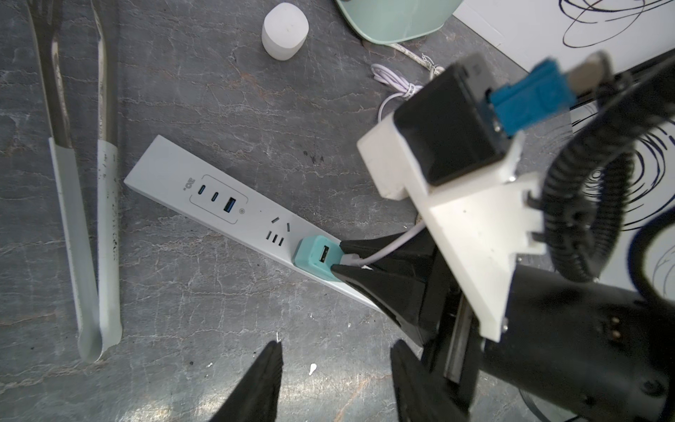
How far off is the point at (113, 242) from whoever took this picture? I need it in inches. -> 6.9 inches
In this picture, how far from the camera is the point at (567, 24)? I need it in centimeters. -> 51.3 centimeters
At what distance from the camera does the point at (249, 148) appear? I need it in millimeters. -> 250 millimeters
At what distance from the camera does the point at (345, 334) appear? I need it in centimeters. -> 26.7 centimeters
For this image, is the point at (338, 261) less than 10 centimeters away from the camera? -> no
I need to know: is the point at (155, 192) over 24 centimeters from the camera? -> no
